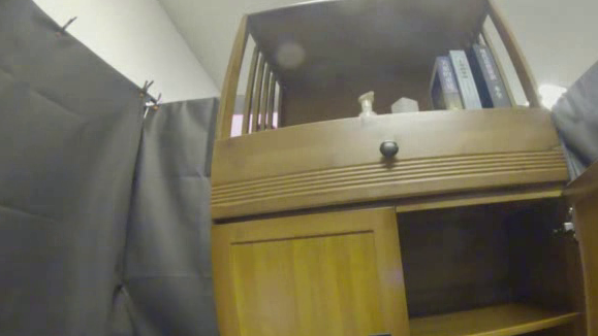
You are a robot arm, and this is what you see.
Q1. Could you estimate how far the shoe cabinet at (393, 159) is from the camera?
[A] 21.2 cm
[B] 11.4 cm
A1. A

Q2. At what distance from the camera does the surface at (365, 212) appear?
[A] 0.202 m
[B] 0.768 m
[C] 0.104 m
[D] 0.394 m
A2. A

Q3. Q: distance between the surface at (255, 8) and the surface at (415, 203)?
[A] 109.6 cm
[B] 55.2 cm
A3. A

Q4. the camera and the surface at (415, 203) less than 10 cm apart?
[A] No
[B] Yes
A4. A

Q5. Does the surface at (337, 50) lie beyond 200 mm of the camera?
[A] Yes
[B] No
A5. A

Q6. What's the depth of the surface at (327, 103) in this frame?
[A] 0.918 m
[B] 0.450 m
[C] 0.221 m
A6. B

